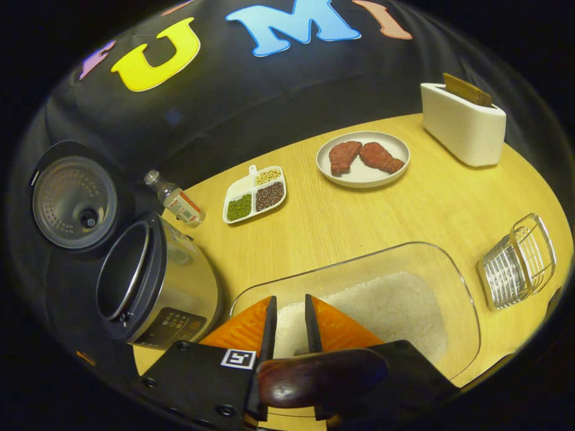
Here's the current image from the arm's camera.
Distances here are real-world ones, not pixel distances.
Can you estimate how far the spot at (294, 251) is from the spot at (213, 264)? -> around 17.9 centimetres
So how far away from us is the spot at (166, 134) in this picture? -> around 48.0 centimetres
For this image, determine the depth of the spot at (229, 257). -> around 36.5 centimetres
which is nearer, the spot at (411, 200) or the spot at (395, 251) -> the spot at (395, 251)
